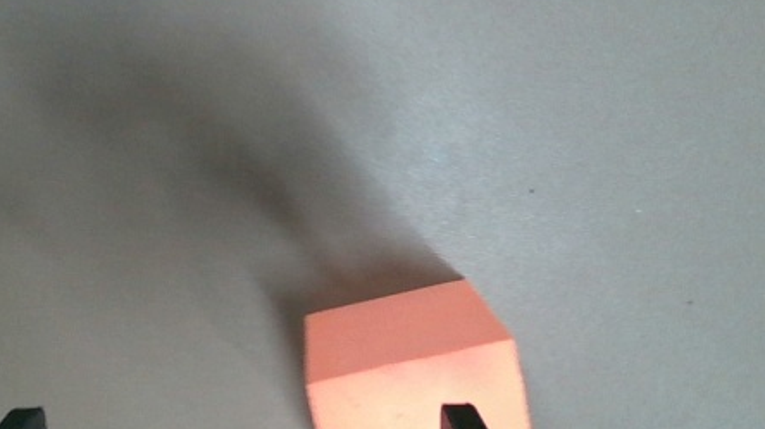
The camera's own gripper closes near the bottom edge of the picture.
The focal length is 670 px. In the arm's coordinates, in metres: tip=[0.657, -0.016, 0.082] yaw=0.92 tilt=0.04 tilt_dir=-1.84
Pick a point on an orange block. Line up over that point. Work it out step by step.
Orange block: at (391, 359)
Going straight down, the gripper lands at: (267, 302)
Error right in the image ≈ 0.039 m
Error up in the image ≈ 0.002 m
Image right, in the arm's axes = (cos(yaw), sin(yaw)) = (cos(0.92), sin(0.92)) = (0.606, 0.796)
Image up, in the arm's axes = (-sin(yaw), cos(yaw)) = (-0.796, 0.606)
Move = error right × image right + error up × image up = 0.039 × (0.606, 0.796) + 0.002 × (-0.796, 0.606) = (0.022, 0.032) m
Goal = tip + move = (0.657, -0.016) + (0.022, 0.032) = (0.679, 0.016) m
Length of the move = √(0.022² + 0.032²) = 0.039 m
Lined up to begin with (within 0.02 m)? 0.039 ≥ 0.02, so no
